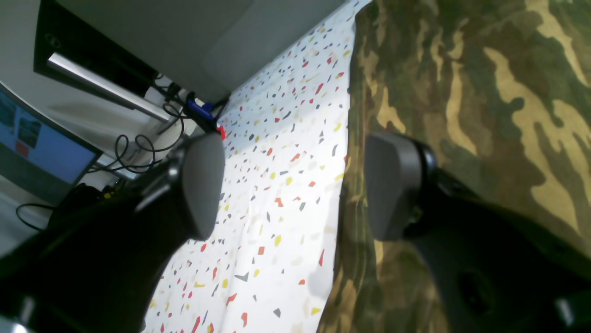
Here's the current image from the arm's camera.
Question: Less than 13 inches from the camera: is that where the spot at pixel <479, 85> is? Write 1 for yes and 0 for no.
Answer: 1

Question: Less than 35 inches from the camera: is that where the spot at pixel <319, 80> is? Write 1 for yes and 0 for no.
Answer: 1

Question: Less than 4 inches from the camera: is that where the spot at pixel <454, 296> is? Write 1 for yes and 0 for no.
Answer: 1

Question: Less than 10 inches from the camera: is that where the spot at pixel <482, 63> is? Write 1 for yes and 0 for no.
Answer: 1

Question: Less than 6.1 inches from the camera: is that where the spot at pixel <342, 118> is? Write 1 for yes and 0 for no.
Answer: 0

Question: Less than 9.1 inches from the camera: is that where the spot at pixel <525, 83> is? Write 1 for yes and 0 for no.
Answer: 1

